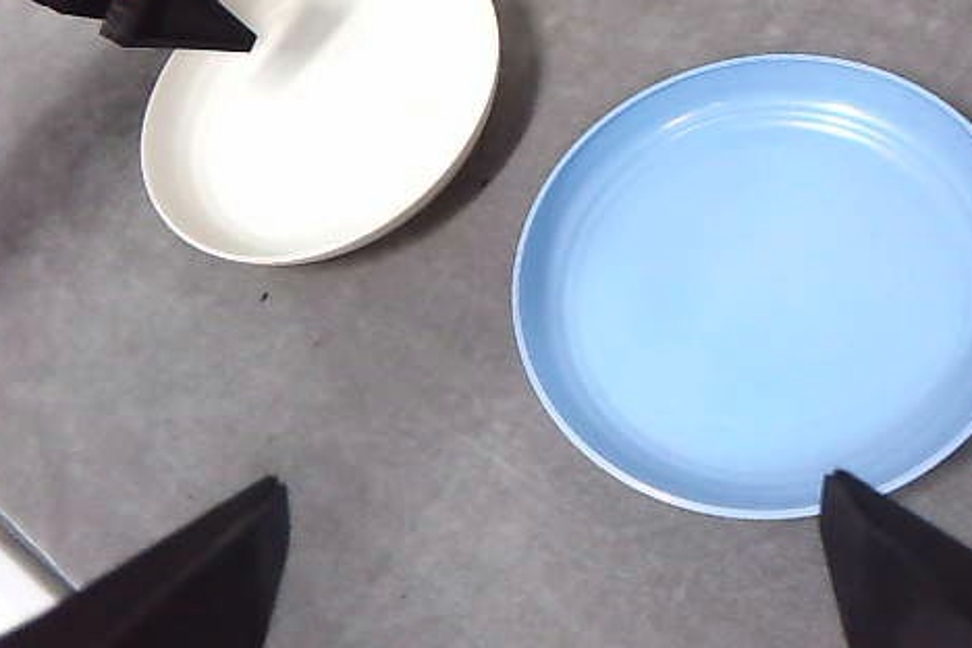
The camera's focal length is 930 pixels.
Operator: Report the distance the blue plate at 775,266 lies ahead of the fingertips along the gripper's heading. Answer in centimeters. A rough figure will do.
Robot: 26 centimeters from the fingertips.
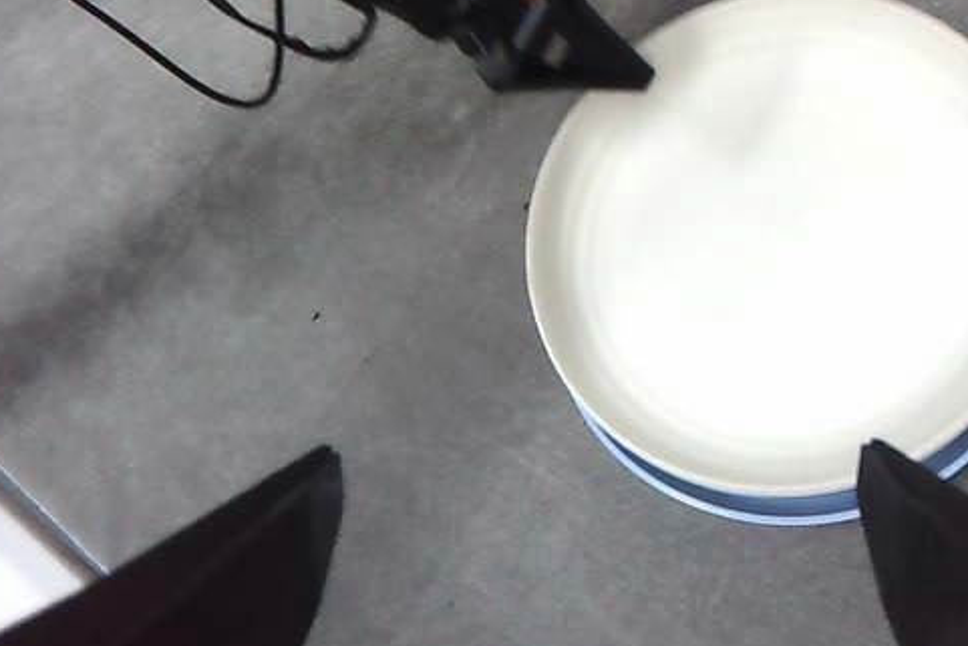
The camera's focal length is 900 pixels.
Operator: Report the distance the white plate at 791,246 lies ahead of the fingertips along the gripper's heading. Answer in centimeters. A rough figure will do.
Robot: 25 centimeters from the fingertips.
